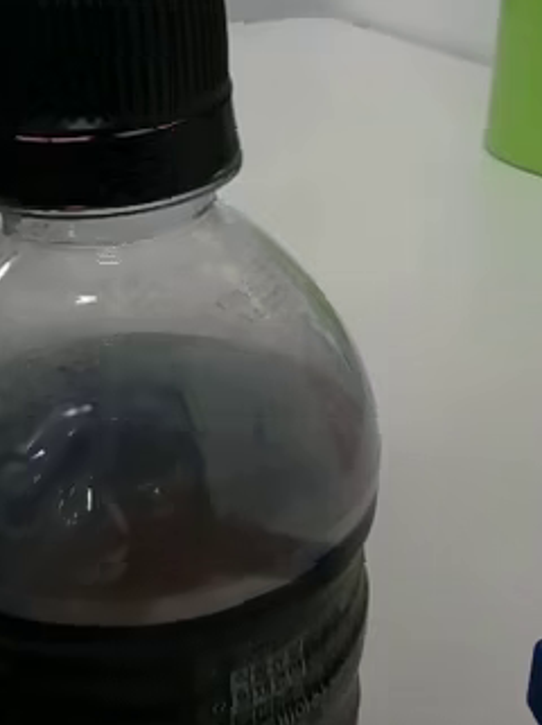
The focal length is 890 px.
(1) Work out how far point (x=473, y=333) is from the camera's viewpoint. Use millimeters. Leave out the unit.
Solution: 402
(2) Compare point (x=500, y=35) with point (x=249, y=708): which one is closer to the camera?
Solution: point (x=249, y=708)
(3) Would you say point (x=520, y=294) lies more than 200 mm from where the camera is?
Solution: yes
(4) Estimate the camera's range to point (x=267, y=531). Use millimeters. Leave out the unit.
Solution: 105
(5) How far is point (x=353, y=12) from where the picture was taken? Use millimeters. Leave out the unit.
Solution: 977
